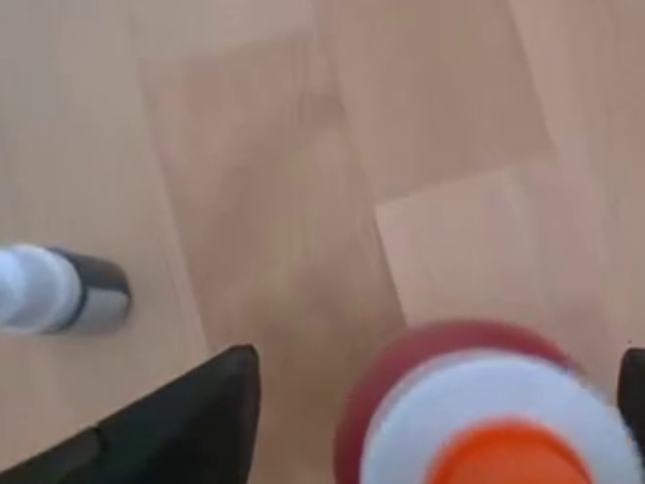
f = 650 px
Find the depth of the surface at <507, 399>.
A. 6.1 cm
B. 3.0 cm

A

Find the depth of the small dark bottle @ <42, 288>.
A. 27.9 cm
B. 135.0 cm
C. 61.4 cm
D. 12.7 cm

D

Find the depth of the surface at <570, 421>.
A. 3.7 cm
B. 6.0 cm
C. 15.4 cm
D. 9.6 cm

B

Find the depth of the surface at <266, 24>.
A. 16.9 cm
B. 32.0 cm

A

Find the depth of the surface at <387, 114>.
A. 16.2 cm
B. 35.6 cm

A

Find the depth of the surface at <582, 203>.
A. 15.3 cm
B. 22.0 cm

A

